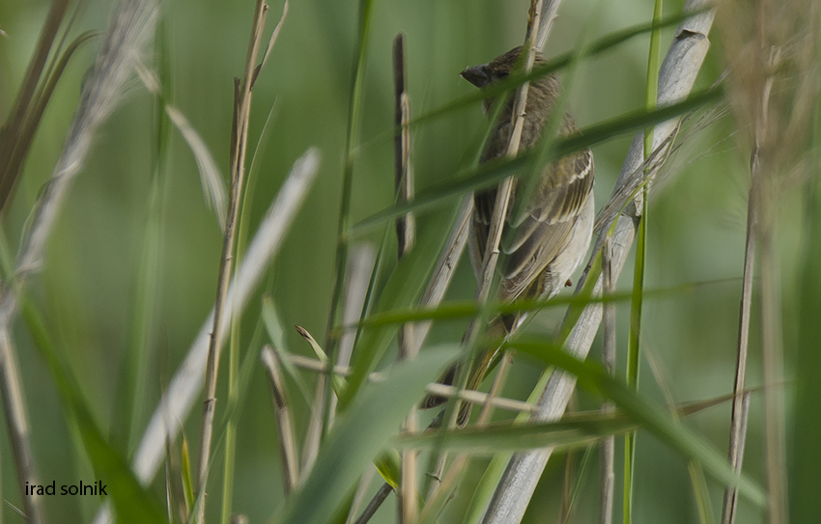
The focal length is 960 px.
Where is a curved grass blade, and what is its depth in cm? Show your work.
Pixel: (642, 414)
Opposite edges: (523, 337), (766, 497)
Size in the image = sqrt((766 - 523)^2 + (497 - 337)^2) = 291 px
Real size ≈ 9.4 cm
Depth = focal length * real size / size in the image = 960 * 9.4 / 291 = 31.0 cm
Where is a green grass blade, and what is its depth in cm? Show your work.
Pixel: (522, 159)
Opposite edges: (351, 229), (721, 90)
Size in the image = sqrt((721 - 351)^2 + (229 - 90)^2) = 395 px
Real size ≈ 14.1 cm
Depth = focal length * real size / size in the image = 960 * 14.1 / 395 = 34.3 cm
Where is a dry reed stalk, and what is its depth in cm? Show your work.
Pixel: (283, 421)
Opposite edges: (268, 345), (293, 488)
Size in the image = sqrt((293 - 268)^2 + (488 - 345)^2) = 145 px
Real size ≈ 6.2 cm
Depth = focal length * real size / size in the image = 960 * 6.2 / 145 = 41.0 cm
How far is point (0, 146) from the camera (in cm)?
37.3
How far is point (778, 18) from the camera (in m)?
0.329
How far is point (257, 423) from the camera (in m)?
0.605
